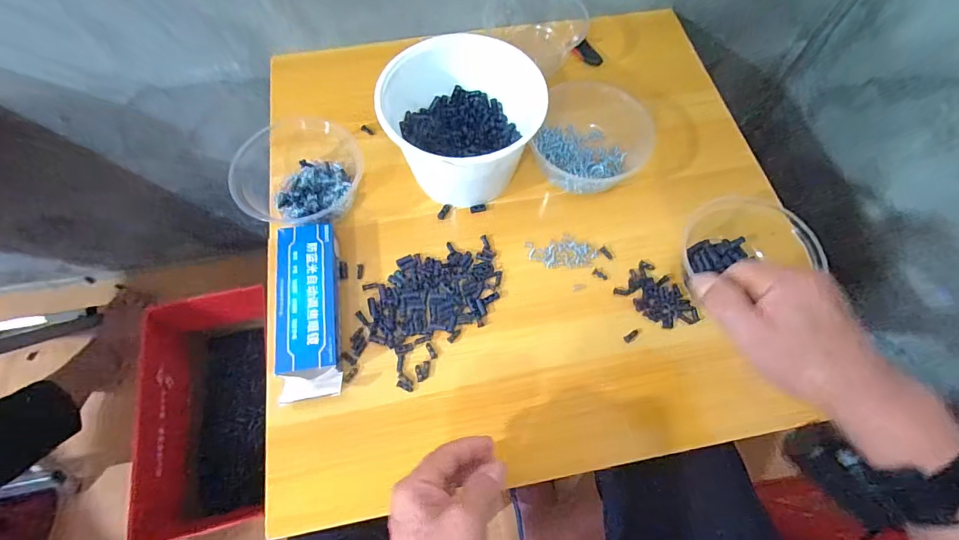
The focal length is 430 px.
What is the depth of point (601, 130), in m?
0.467
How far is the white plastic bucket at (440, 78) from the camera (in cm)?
47.1
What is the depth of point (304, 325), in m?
0.414
